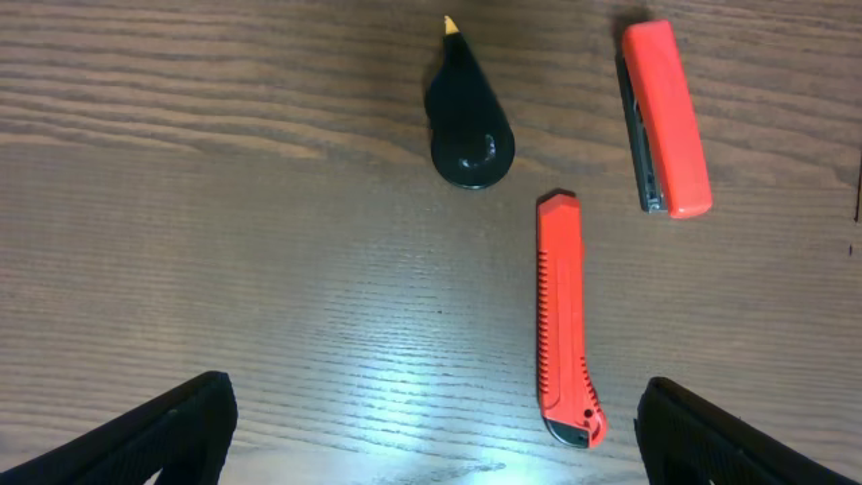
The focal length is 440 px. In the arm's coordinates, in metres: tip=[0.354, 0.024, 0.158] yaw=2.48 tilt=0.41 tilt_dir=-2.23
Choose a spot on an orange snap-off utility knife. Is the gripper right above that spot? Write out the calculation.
Orange snap-off utility knife: pixel (573, 412)
Going straight down, the gripper lands at: (433, 285)
Error right in the picture ≈ 0.082 m
Error up in the picture ≈ -0.072 m
Picture right, in the arm's axes = (cos(yaw), sin(yaw)) = (cos(2.48), sin(2.48)) = (-0.789, 0.614)
Picture up, in the arm's axes = (-sin(yaw), cos(yaw)) = (-0.614, -0.789)
Move = error right × picture right + error up × picture up = 0.082 × (-0.789, 0.614) + (-0.072) × (-0.614, -0.789) = (-0.020, 0.107) m
New position = tip + move = (0.354, 0.024) + (-0.020, 0.107) = (0.334, 0.131) m
Length of the move = √((-0.020)² + 0.107²) = 0.109 m
Lined up (within 0.02 m)? 0.109 ≥ 0.02, so no
